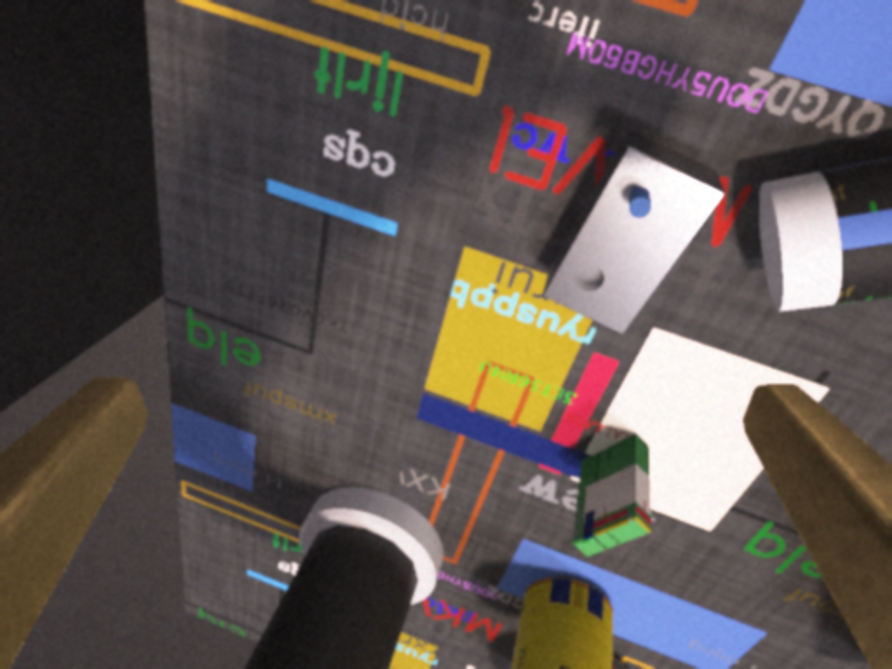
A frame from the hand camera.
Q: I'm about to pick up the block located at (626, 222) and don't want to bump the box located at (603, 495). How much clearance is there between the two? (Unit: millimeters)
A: 69
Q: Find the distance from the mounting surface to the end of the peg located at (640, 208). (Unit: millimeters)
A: 11
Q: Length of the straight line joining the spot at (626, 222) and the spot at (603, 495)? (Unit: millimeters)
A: 126
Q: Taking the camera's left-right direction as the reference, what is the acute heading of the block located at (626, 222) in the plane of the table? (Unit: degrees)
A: 69
